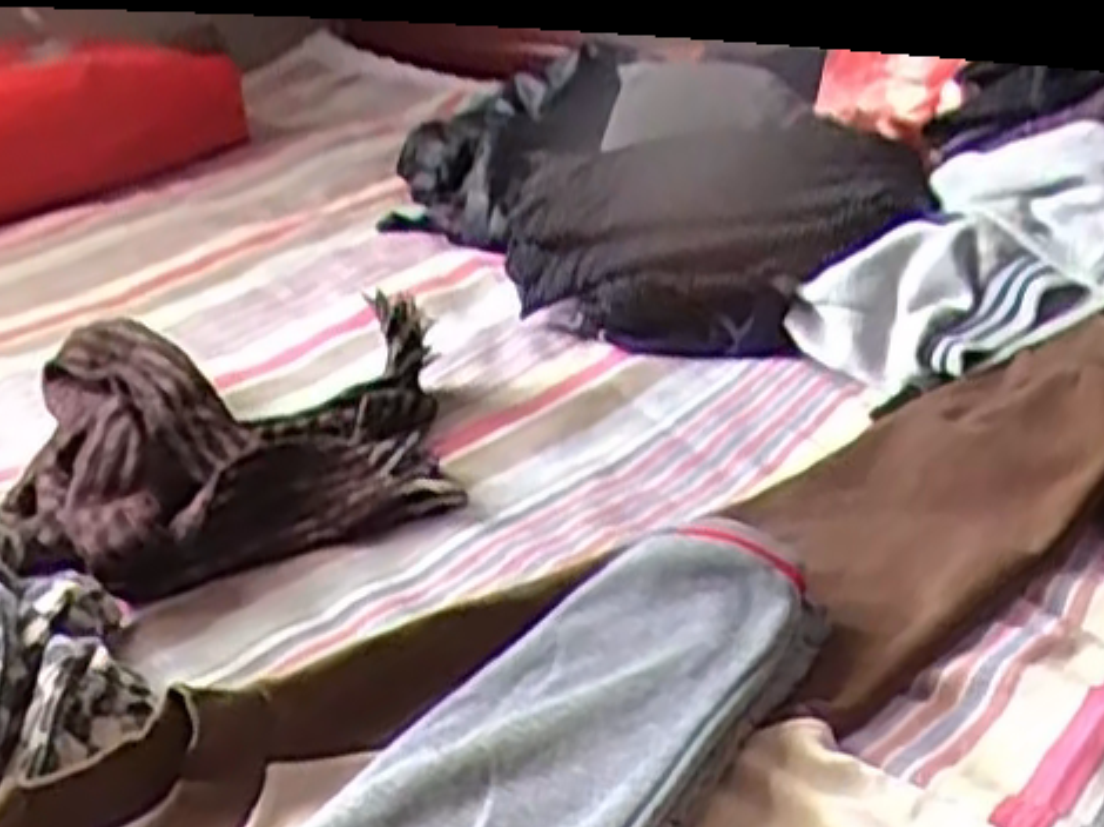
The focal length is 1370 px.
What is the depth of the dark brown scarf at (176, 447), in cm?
86.9
